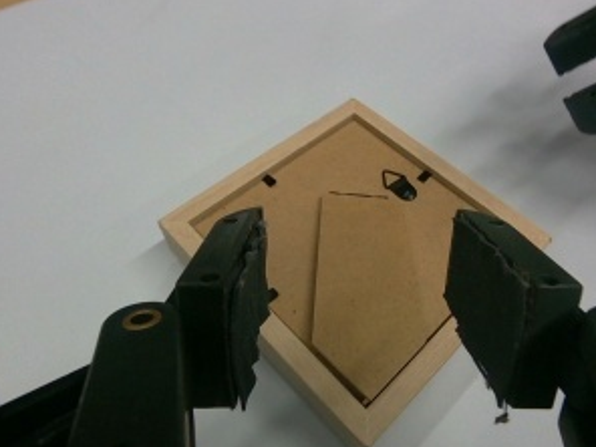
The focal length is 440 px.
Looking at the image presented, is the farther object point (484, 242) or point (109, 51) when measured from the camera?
point (109, 51)

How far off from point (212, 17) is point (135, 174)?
0.497 feet

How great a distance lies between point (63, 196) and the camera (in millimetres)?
232

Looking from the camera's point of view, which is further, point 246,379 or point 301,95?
point 301,95

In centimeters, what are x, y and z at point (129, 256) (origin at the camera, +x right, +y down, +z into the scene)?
(-8.0, 1.6, 21.2)

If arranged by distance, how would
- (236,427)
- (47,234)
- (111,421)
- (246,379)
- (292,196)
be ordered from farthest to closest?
(47,234) > (292,196) > (236,427) > (246,379) > (111,421)

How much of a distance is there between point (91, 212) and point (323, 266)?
12.8 cm

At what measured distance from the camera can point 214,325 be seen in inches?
2.98

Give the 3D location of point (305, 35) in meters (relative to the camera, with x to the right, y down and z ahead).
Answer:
(0.005, -0.134, 0.312)

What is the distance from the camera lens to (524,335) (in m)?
0.073

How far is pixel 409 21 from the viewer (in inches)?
12.79

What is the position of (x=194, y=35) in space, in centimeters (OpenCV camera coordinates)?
(-7.2, -13.2, 31.0)

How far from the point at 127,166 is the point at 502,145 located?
21.5cm

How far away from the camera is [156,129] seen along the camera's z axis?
0.259m

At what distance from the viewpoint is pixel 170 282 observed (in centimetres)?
20.4

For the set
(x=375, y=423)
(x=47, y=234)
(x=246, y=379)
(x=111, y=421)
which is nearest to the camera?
(x=111, y=421)

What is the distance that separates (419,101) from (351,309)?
0.547 feet

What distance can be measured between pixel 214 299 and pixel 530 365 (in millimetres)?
56

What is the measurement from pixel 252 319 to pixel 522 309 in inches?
2.04

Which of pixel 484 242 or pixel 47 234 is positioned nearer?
pixel 484 242

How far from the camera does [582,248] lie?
0.704 feet

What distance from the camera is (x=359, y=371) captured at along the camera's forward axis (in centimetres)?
15.0

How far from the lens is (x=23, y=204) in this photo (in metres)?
0.229
